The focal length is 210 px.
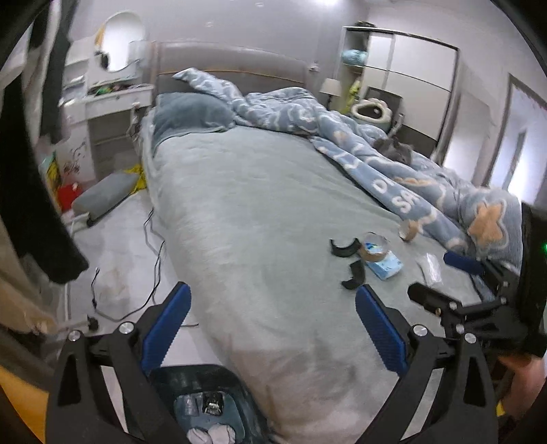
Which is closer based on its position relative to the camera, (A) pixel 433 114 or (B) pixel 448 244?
(B) pixel 448 244

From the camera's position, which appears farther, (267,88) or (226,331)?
(267,88)

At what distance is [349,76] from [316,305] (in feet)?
9.906

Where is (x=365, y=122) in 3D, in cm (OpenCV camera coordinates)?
(87.0, -96.6, 165.2)

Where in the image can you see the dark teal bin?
(204, 406)

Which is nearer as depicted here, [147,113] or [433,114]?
[147,113]

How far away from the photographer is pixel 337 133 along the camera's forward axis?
0.710 meters

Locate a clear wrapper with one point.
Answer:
(429, 266)

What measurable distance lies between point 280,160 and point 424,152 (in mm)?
1910

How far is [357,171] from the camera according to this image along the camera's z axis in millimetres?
559

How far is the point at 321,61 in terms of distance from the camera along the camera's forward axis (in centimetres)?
186.9

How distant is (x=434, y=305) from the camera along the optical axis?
116mm

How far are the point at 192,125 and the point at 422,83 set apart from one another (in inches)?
86.96

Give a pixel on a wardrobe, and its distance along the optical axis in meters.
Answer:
[410, 79], 1.426 meters

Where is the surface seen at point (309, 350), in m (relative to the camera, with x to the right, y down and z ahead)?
(0.041, 0.138, 0.202)

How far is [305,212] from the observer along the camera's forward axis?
0.406 meters

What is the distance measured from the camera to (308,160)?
2.229 feet

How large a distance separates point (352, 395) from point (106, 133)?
1.854 metres

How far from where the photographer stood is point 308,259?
304mm

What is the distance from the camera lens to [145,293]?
64.7 cm

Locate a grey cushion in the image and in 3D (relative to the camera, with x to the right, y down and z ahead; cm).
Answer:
(102, 194), at (-98.7, -18.4, 92.1)
